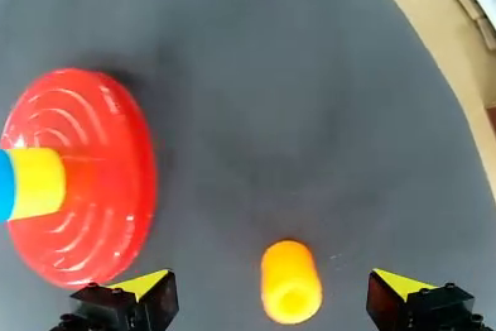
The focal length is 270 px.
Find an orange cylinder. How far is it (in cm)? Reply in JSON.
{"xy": [292, 281], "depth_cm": 12.1}
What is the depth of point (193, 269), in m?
0.17
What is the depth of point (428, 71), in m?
0.17
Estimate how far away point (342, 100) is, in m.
0.17
